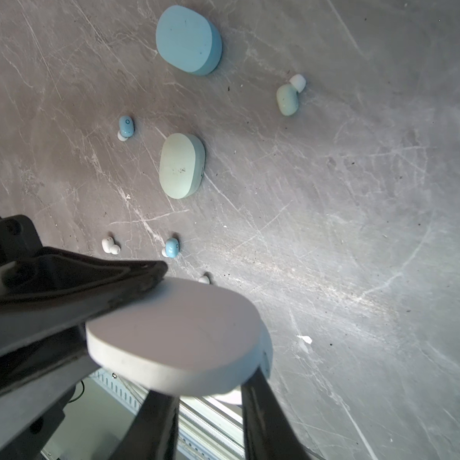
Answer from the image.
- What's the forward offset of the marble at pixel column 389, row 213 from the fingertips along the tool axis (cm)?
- 11.2 cm
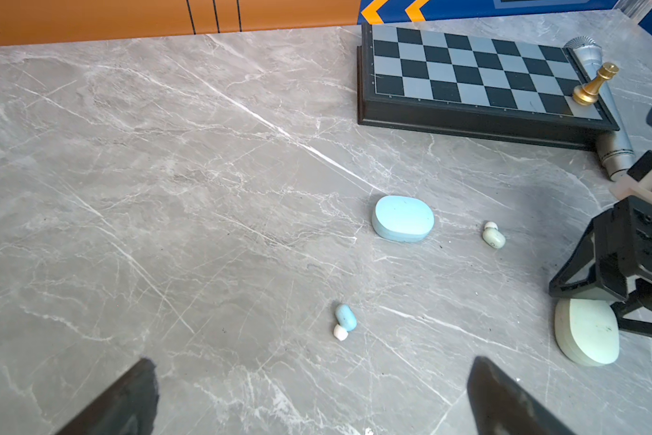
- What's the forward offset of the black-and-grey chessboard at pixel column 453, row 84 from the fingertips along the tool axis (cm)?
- 36.3 cm
